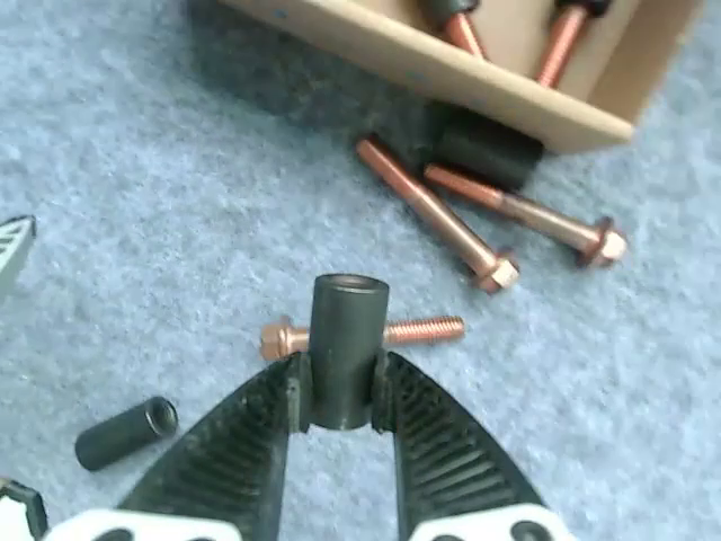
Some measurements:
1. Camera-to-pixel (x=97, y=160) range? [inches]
7.4 inches.
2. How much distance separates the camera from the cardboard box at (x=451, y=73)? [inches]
5.4 inches.
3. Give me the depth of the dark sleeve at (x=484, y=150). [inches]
6.6 inches.
